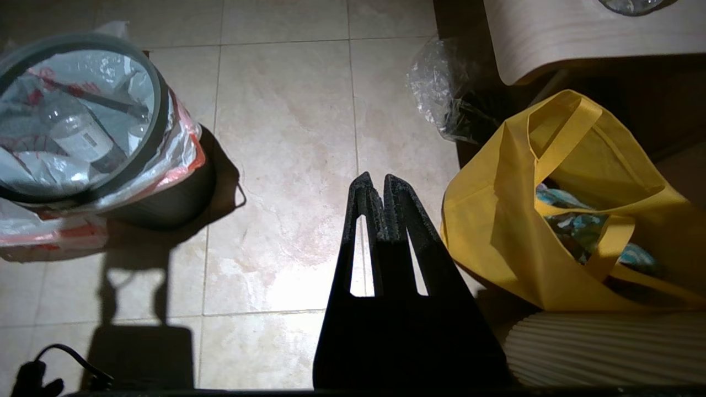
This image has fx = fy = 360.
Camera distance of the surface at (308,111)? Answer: 30.7 inches
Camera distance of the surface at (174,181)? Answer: 19.4 inches
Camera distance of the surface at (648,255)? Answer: 19.6 inches
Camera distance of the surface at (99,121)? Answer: 23.4 inches
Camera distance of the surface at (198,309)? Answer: 26.0 inches
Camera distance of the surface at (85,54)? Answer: 20.5 inches
